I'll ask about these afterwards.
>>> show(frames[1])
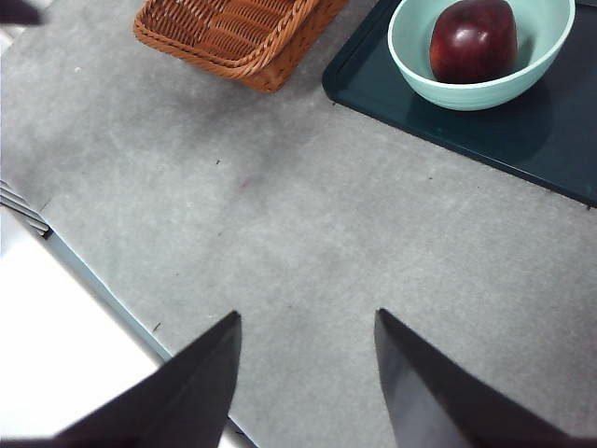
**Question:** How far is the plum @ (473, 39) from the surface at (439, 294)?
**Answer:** The distance is about 17.6 centimetres.

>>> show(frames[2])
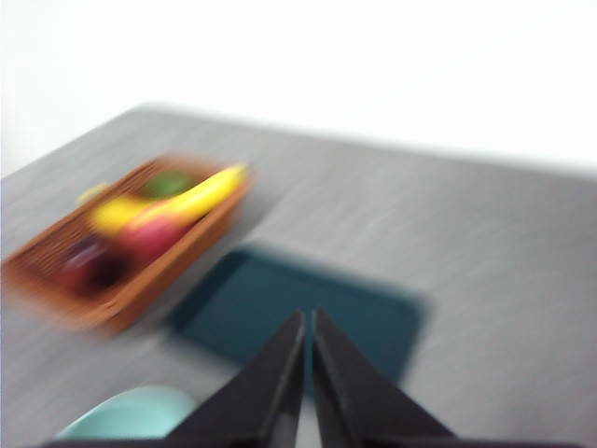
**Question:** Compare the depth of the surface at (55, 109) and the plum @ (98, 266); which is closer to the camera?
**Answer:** The plum @ (98, 266) is closer to the camera.

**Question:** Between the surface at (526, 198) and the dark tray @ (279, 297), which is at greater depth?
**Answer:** I'd go with the surface at (526, 198).

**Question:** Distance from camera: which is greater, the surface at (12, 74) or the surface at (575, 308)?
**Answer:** The surface at (12, 74).

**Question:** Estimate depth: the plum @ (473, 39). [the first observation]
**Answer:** Depth: 29.0 centimetres.

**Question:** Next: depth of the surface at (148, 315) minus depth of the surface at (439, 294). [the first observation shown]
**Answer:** About 7.1 centimetres further away.

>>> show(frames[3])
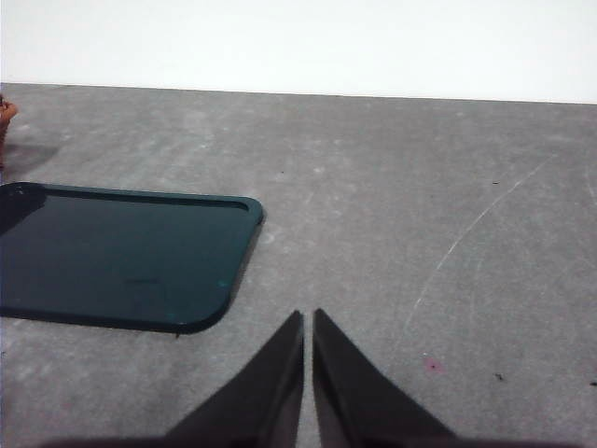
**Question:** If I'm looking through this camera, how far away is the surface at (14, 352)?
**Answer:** Estimated at 25.6 centimetres.

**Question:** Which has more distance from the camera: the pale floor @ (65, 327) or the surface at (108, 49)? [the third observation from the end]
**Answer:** It's the surface at (108, 49).

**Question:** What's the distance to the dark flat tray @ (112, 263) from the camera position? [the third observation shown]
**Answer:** About 32.3 centimetres from the camera.

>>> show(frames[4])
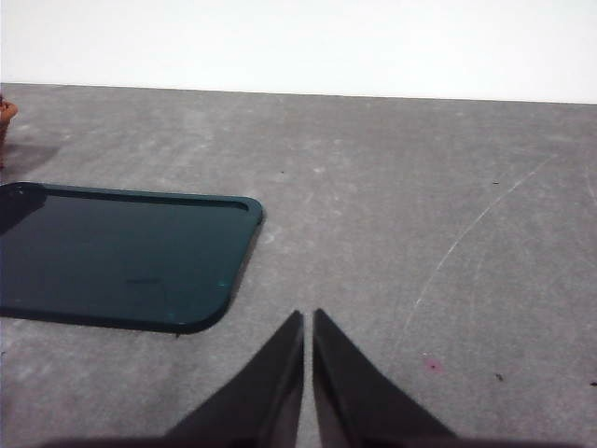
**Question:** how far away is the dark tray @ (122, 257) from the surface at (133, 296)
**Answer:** My estimate is 5.0 centimetres.

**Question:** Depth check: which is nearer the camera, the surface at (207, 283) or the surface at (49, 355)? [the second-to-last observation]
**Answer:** The surface at (49, 355), I think.

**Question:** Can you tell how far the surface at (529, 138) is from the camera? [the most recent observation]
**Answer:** Approximately 54.1 centimetres.

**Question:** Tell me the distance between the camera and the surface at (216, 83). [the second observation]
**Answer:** 88.5 centimetres from the camera.

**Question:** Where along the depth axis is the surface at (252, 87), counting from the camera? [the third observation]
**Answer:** Maybe 69.2 centimetres.

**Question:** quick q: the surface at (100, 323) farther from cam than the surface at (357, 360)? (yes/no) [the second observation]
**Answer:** yes

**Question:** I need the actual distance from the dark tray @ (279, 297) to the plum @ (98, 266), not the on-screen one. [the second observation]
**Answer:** My estimate is 21.9 centimetres.

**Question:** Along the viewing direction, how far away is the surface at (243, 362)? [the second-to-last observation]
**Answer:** The depth is 25.1 centimetres.

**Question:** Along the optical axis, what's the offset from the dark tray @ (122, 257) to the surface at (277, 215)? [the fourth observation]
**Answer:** The gap is 6.0 centimetres.

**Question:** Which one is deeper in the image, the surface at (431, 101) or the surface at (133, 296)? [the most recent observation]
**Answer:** I think the surface at (431, 101).

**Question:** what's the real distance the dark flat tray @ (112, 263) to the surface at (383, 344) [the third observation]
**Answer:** 21.0 centimetres

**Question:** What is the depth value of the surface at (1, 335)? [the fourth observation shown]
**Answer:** Estimated at 26.7 centimetres.

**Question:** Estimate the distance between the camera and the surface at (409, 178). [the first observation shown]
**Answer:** The camera is 32.6 centimetres from the surface at (409, 178).

